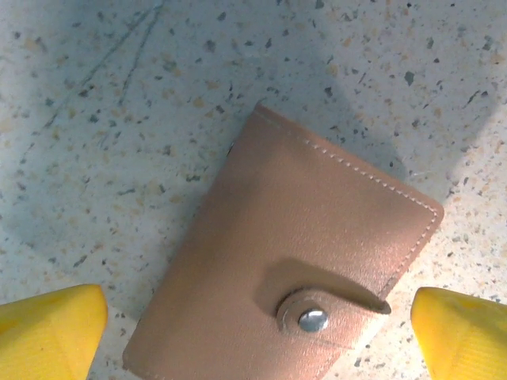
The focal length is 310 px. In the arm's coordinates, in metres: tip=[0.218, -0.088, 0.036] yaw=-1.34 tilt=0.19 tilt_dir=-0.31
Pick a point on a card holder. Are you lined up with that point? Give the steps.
Card holder: pixel (302, 239)
Where the gripper would land: (255, 289)
Offset right in the picture: about 0.014 m
Offset up in the picture: about 0.017 m
Picture right, in the arm's axes = (cos(yaw), sin(yaw)) = (cos(-1.34), sin(-1.34)) = (0.229, -0.973)
Picture up, in the arm's axes = (-sin(yaw), cos(yaw)) = (0.973, 0.229)
Move = offset right * picture right + offset up * picture up = 0.014 * (0.229, -0.973) + 0.017 * (0.973, 0.229) = (0.020, -0.010) m
Target = tip + move = (0.218, -0.088) + (0.020, -0.010) = (0.238, -0.098) m
Length of the move = sqrt(0.020^2 + (-0.010)^2) = 0.022 m
Lined up (within 0.02 m)? 0.022 >= 0.02, so no
